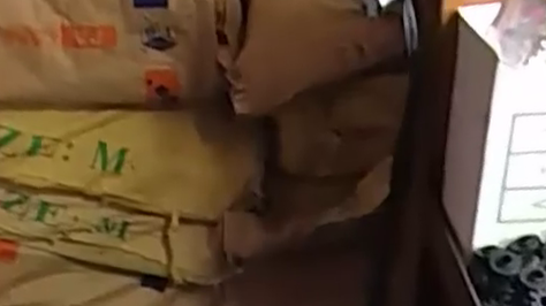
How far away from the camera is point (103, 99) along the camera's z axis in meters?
1.04

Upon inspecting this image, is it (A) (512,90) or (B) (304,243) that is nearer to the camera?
(A) (512,90)

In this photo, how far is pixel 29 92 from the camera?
1.05 m

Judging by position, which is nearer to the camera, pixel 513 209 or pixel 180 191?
pixel 513 209

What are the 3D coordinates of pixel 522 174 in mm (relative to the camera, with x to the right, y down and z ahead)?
(159, 14, 523)

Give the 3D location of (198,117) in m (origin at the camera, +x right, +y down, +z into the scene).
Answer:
(-0.107, -0.050, 1.116)

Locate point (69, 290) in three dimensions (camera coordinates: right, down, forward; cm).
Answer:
(-33.5, 22.7, 125.8)

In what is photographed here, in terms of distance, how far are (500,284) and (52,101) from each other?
724mm

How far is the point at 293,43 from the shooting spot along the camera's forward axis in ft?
3.45

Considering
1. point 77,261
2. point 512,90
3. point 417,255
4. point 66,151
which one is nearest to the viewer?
point 512,90

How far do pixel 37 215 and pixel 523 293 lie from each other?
837 millimetres

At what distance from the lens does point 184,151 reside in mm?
1103

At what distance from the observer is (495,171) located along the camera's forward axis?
0.52m

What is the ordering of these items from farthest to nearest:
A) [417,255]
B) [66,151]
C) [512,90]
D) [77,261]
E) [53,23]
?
[77,261]
[66,151]
[53,23]
[417,255]
[512,90]

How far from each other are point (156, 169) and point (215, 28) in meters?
0.23

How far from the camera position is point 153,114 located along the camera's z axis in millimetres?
1090

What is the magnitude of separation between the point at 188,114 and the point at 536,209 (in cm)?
64.3

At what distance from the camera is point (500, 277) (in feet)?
1.68

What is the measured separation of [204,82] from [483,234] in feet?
1.78

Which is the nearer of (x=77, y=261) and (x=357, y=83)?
(x=357, y=83)

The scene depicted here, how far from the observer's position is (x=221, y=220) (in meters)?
1.10

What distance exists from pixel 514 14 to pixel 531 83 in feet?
0.21

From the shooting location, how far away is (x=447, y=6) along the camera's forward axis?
55.4 centimetres
